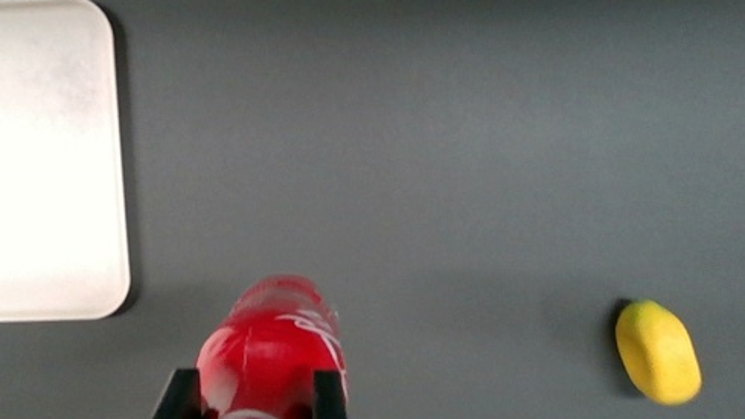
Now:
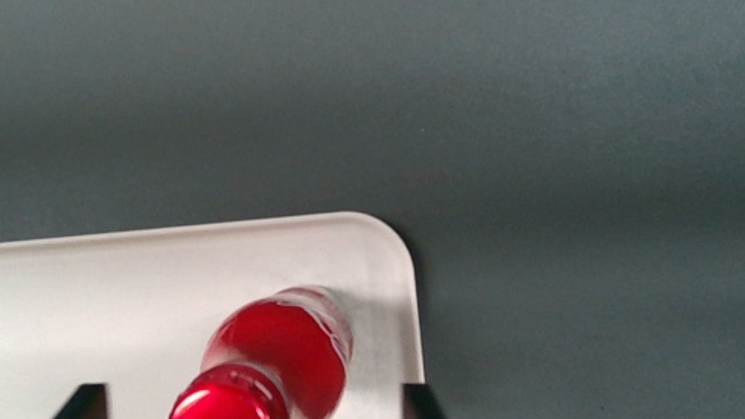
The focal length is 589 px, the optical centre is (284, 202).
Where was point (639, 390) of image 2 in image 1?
[248, 122]
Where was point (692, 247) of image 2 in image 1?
[290, 34]
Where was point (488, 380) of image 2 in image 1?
[158, 113]
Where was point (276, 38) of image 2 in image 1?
out of view
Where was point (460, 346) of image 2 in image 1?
[142, 91]
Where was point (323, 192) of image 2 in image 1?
out of view
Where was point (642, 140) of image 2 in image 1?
out of view
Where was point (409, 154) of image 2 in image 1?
out of view
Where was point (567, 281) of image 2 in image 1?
[211, 52]
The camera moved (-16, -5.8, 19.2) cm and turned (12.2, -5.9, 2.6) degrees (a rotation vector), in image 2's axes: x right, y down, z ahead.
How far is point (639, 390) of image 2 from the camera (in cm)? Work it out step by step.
Same point in image 1: (248, 122)
Lens distortion: small
With the camera's turn undone = (248, 122) rotated by (-12.2, 5.9, -2.6) degrees = (308, 248)
Parallax in x = 308 - 639 = -331 px
Pixels from centre = 308 - 284 = 24 px
Depth = (focal length * move right - pixels from centre * move ahead) / parallax = (589 * (-16) - 24 * 19.2) / (-331) = (-9424 - 460.8) / (-331) = -9884.8 / (-331) = 29.9 cm
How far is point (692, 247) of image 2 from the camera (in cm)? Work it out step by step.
Same point in image 1: (290, 34)
Lens distortion: small
With the camera's turn undone = (290, 34) rotated by (-12.2, 5.9, -2.6) degrees = (345, 162)
Parallax in x = 345 - 692 = -347 px
Pixels from centre = 345 - 284 = 61 px
Depth = (focal length * move right - pixels from centre * move ahead) / parallax = (589 * (-16) - 61 * 19.2) / (-347) = (-9424 - 1171.2) / (-347) = -10595.2 / (-347) = 30.5 cm
